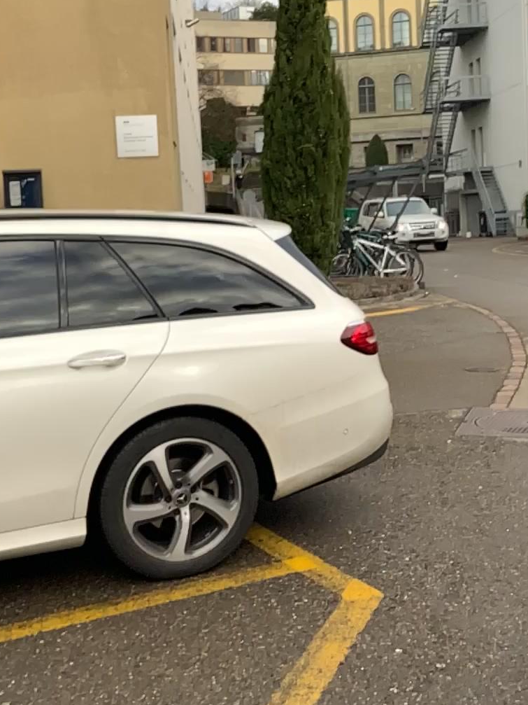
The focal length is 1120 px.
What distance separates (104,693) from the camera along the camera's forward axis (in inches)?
140

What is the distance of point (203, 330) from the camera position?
472 cm

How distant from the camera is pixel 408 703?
3395 mm

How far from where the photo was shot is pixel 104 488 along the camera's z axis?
175 inches

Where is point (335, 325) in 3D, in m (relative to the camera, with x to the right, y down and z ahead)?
(0.31, -0.12, 4.92)

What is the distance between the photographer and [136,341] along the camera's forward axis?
14.9ft

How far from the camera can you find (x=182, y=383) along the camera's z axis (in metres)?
4.45

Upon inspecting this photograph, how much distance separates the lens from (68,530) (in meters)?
4.34

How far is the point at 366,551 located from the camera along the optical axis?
4686mm

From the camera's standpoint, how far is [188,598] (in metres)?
4.28
